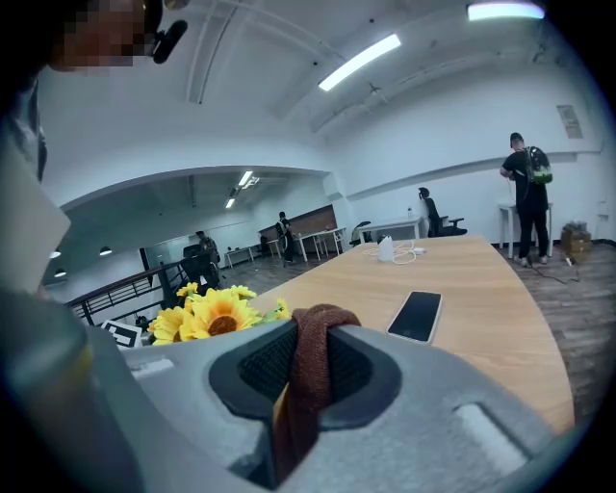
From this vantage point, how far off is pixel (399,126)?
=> 197.1 cm
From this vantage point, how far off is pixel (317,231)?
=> 453.1 cm
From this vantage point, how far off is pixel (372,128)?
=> 233.2 cm
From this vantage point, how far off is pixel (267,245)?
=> 575.4 cm
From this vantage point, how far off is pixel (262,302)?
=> 50.4 cm
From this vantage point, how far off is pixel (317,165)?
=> 297.0 cm
